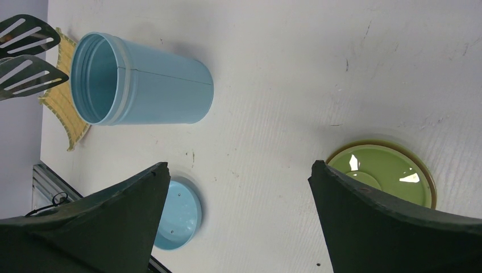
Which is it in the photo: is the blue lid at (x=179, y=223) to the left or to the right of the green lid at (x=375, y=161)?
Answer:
Left
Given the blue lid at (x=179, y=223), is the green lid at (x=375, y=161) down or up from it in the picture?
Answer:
Up
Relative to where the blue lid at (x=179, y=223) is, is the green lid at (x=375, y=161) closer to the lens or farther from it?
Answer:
Closer
